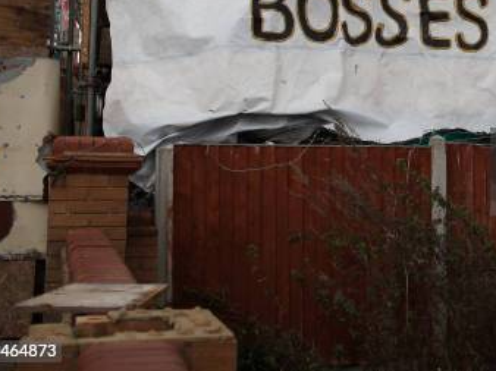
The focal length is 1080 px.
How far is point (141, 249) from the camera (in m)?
7.17
